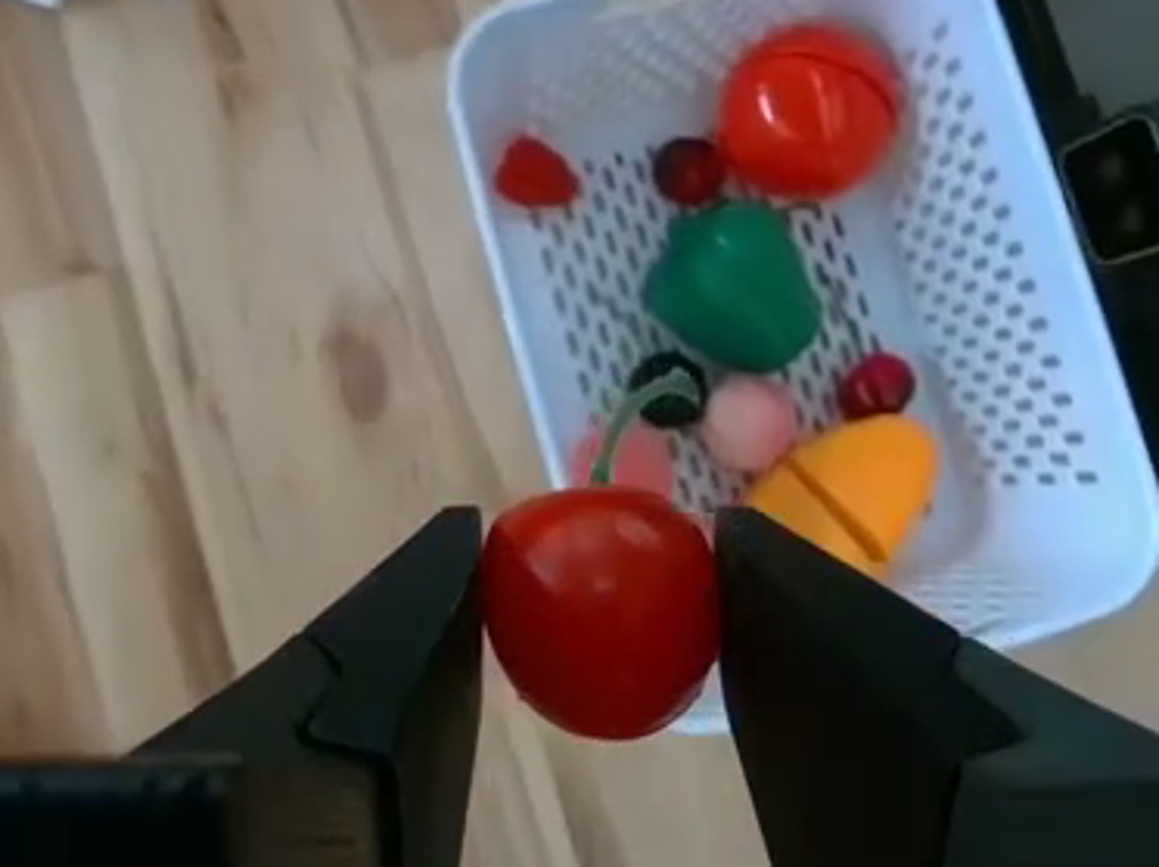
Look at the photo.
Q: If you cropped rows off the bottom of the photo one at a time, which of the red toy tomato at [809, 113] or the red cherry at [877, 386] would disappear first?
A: The red cherry
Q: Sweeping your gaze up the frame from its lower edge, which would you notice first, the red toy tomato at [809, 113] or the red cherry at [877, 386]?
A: The red cherry
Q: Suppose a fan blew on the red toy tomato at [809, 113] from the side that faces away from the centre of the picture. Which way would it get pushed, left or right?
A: Left
